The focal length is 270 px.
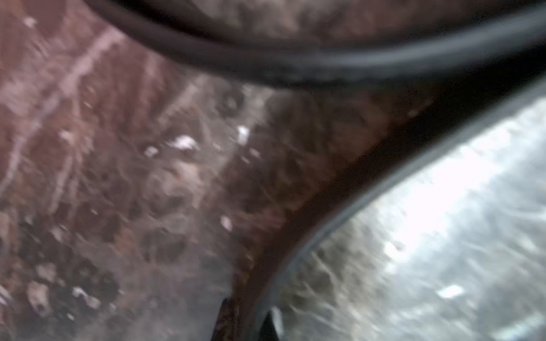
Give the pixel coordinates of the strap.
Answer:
(325,64)

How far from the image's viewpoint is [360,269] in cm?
9.2

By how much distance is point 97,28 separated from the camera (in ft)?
0.260

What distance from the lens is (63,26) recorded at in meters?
0.080

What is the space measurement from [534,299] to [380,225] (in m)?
0.046

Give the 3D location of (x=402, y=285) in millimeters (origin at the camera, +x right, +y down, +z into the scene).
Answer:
(40, 33, 92)

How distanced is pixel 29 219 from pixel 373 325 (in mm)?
135

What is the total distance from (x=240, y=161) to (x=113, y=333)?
0.094 metres

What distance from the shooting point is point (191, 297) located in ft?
0.339

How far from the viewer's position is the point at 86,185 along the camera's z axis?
0.095 meters

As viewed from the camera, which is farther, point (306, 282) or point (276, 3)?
point (306, 282)

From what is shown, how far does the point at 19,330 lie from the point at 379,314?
6.30 inches

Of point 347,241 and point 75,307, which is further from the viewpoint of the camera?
point 75,307

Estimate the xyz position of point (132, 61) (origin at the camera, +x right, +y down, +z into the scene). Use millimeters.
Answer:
(-44, -32, 81)

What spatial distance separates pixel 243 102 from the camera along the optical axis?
3.19 inches

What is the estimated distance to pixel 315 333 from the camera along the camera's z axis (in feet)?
0.331

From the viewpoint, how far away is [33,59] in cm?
8.4
